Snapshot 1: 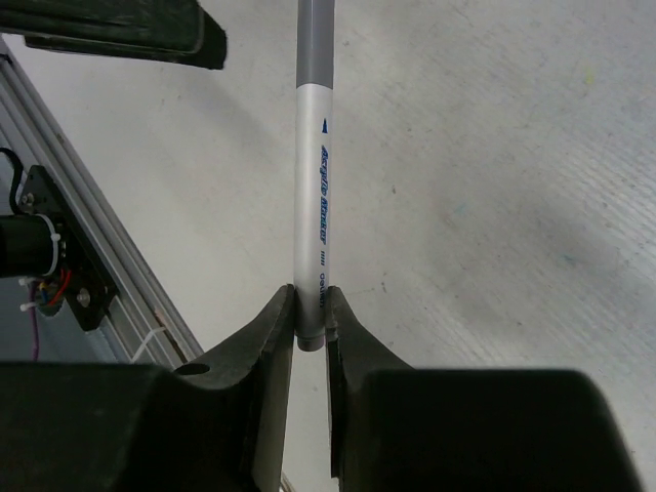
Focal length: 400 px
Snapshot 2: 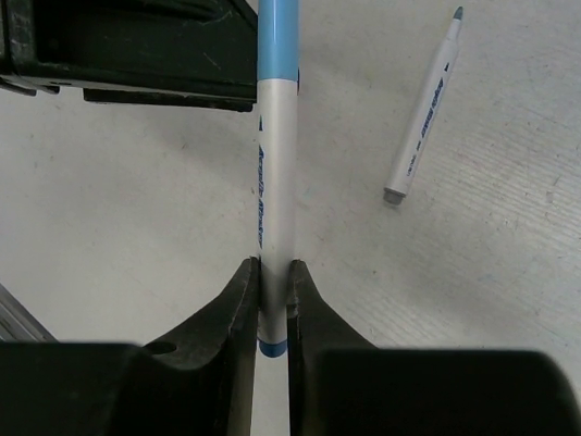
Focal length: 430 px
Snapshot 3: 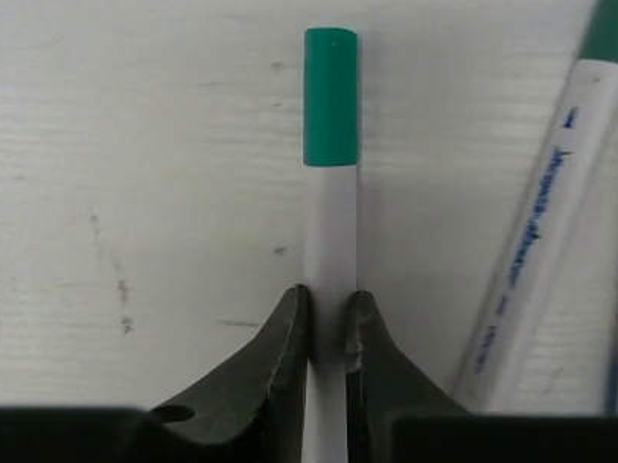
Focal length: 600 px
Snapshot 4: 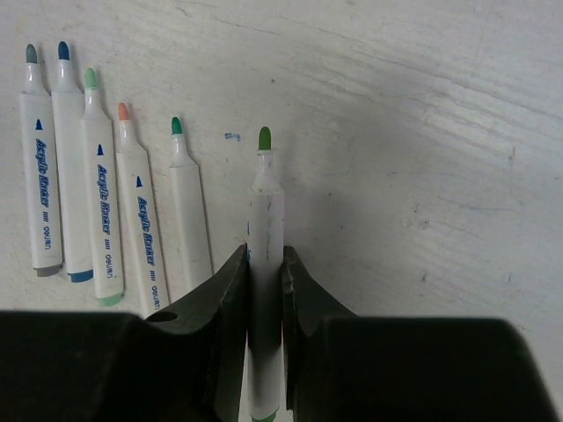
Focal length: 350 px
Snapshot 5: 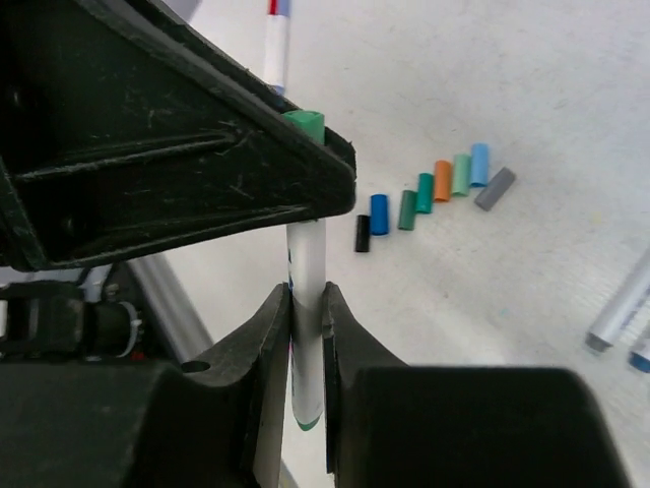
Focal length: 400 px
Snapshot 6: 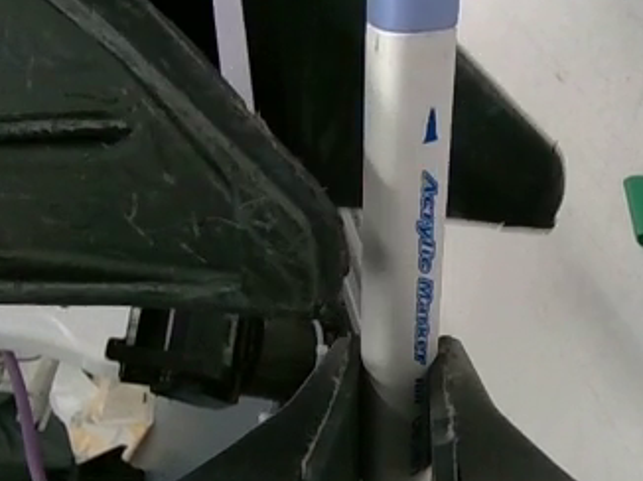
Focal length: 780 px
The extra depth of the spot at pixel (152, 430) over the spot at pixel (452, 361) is 827 millimeters.
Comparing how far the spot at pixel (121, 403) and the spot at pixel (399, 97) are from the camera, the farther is the spot at pixel (121, 403).
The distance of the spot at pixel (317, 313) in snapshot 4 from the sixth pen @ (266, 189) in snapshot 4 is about 52 millimeters.
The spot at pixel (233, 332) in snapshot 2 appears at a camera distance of 85 millimeters.
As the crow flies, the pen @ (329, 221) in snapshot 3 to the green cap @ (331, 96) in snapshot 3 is 28 millimeters.
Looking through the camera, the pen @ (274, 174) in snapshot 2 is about 134 millimeters away.
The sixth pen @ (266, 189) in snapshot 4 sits 118 millimeters from the camera.
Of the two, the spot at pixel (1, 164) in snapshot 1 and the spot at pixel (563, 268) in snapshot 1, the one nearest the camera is the spot at pixel (563, 268) in snapshot 1.
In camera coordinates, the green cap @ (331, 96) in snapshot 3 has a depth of 131 millimeters.
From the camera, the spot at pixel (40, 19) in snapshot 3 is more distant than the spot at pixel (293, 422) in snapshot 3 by 46 millimeters.
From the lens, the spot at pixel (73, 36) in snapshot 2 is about 117 millimeters away.
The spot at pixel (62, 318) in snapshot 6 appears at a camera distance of 473 millimeters.
